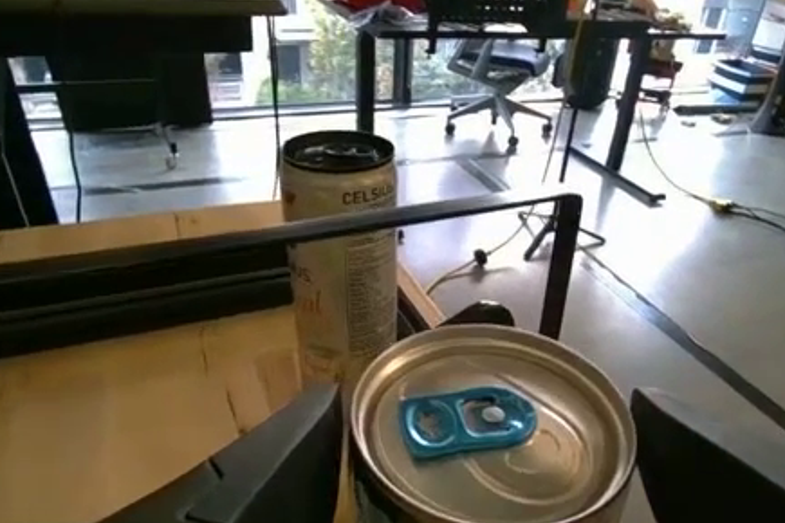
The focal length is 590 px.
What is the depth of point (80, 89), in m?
2.76
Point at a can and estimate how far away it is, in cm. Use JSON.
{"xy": [493, 433], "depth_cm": 9.8}
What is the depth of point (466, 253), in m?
2.32
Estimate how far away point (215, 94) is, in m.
3.21
